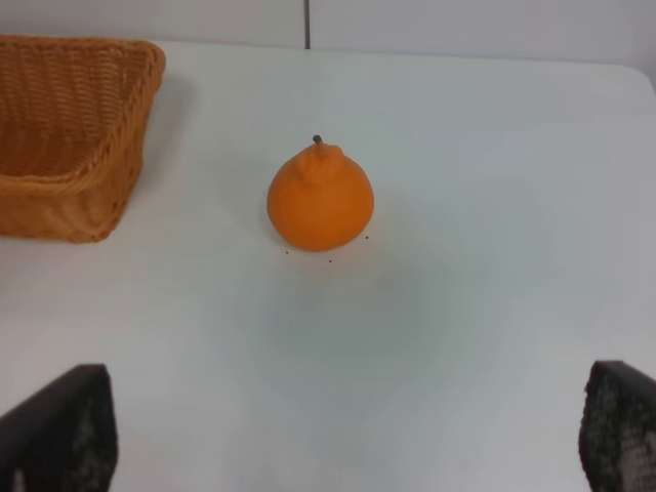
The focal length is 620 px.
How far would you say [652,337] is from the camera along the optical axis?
1.397 feet

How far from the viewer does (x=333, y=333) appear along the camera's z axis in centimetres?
44.6

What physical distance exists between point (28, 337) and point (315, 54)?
1.358 ft

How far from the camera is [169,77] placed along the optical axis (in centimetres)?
67.7

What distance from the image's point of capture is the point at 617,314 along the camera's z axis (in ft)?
1.444

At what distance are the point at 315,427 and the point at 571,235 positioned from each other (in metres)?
0.254

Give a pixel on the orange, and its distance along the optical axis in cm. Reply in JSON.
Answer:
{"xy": [320, 198], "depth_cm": 45.4}

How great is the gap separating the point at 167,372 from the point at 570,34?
0.525 meters

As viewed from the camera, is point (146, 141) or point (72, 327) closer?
point (72, 327)

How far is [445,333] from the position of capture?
0.439 metres

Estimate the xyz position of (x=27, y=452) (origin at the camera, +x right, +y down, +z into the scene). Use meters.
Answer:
(-0.042, 0.029, 0.088)

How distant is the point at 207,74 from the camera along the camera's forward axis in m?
0.674

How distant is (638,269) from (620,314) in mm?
47

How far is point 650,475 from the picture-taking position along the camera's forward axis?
0.098 m

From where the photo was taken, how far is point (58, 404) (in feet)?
0.323

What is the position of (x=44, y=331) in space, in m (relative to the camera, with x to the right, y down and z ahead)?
(-0.209, 0.061, 0.465)

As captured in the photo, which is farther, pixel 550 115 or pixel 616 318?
pixel 550 115
